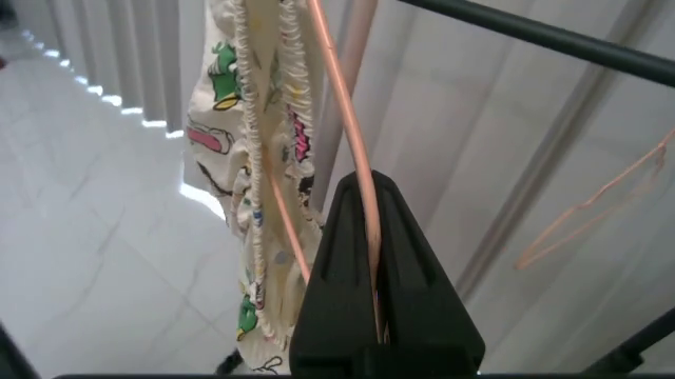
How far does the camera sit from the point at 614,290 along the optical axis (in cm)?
80.5

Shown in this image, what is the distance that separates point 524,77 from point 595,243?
1.412ft

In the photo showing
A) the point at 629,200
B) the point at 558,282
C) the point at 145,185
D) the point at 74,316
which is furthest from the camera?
the point at 145,185

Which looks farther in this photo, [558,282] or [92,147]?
[92,147]

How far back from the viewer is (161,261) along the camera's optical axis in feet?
4.40

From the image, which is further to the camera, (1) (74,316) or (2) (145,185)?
(2) (145,185)

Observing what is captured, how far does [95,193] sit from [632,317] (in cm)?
196.3

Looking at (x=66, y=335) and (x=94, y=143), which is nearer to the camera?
(x=66, y=335)

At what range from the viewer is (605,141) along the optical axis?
726mm

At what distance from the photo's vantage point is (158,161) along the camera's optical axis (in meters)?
1.77

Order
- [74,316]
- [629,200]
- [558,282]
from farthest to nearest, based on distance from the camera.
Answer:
[74,316]
[558,282]
[629,200]

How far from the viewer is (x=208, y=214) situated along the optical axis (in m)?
1.57

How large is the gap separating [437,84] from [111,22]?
1.74 m

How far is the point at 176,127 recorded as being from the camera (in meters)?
1.93

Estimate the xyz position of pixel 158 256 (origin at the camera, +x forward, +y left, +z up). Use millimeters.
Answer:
(1353, 698, -264)

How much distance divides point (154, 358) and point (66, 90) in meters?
1.88

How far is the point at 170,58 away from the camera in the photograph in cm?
167.6

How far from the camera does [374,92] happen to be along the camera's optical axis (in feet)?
3.32

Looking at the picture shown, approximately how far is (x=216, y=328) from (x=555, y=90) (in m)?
1.22

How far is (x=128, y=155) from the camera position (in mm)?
1762

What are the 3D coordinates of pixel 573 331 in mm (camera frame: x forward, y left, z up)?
(896, -638, -376)

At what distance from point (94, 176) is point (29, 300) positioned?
2.183 feet

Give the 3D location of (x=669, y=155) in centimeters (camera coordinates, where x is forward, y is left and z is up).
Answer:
(67.2, -67.1, 7.0)
